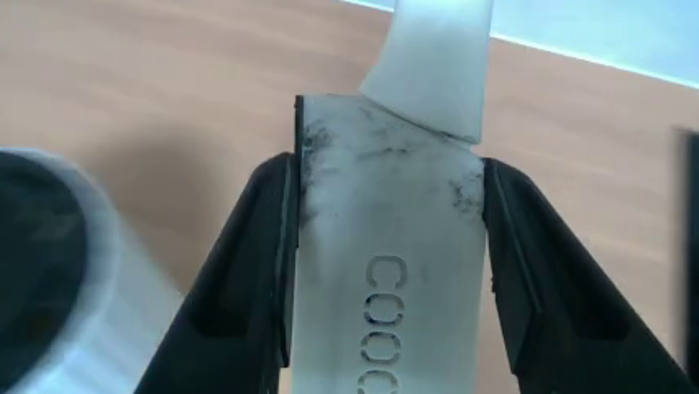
| distance from camera to pixel (434, 251) (mm) | 125 |
| depth gap pixel (337, 77) vs pixel (481, 229) (mm) | 471 |
| camera-nearest of pixel (192, 20) and pixel (291, 179) | pixel (291, 179) |
